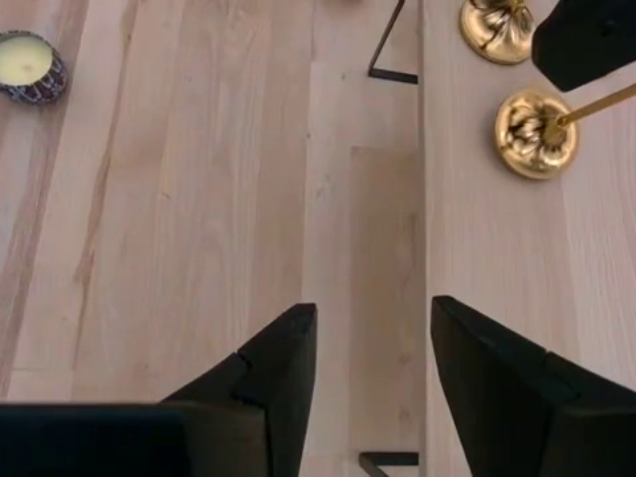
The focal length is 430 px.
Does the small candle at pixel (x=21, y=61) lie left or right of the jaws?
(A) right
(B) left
B
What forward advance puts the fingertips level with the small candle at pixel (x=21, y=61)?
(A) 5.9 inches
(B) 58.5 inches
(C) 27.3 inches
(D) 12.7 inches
D
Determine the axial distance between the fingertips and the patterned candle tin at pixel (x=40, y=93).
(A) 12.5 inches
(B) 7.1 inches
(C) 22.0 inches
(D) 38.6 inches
A
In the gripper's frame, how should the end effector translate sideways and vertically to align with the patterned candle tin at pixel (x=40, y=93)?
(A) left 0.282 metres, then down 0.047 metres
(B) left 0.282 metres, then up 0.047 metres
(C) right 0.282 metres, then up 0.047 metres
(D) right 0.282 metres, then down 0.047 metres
B
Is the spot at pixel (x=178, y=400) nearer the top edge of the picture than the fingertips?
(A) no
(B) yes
A
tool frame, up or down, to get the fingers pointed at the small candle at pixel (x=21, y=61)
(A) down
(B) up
B
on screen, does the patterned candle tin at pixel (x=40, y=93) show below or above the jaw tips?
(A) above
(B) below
A
